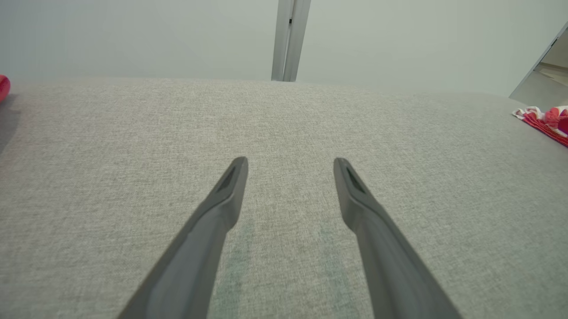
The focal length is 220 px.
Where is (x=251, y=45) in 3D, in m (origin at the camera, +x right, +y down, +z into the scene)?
(-0.082, -0.272, 0.547)

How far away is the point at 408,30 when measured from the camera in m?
0.608

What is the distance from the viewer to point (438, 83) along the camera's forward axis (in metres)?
0.756

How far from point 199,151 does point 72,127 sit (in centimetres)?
11.1

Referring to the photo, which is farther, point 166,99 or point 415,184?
point 166,99

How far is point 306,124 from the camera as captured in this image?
22.1 cm

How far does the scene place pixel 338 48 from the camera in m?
0.601

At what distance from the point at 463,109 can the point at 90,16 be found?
0.729m

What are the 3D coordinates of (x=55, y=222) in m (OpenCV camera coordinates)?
(-0.128, 0.039, 0.114)

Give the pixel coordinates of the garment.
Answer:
(548, 122)

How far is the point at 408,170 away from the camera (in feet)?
0.611

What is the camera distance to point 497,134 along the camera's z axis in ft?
0.895

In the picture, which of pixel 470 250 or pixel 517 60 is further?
pixel 517 60

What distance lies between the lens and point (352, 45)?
1.981ft

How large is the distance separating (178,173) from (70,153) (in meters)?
0.083

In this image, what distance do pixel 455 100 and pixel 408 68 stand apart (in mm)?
391

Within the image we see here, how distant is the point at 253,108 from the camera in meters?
0.233
